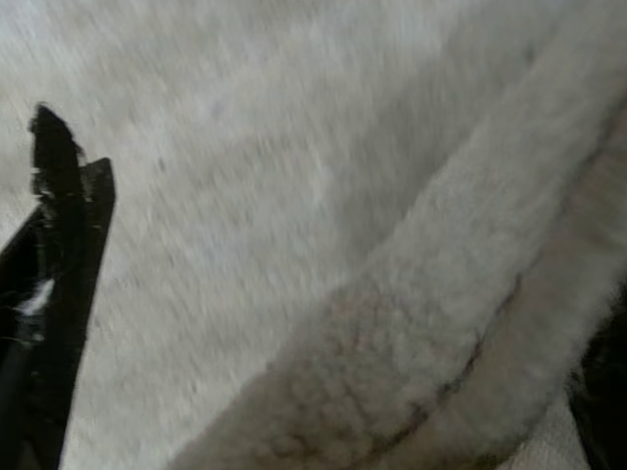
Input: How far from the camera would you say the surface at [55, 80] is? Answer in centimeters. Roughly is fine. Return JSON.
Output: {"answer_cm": 27}
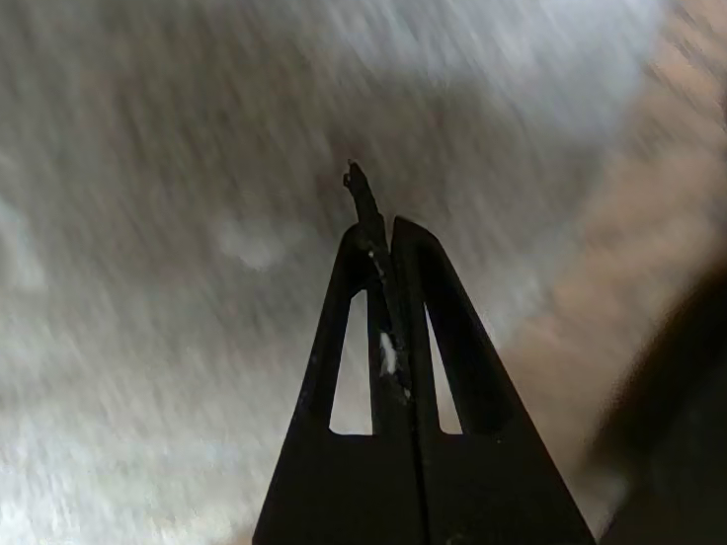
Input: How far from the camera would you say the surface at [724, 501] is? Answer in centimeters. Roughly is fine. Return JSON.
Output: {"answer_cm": 28}
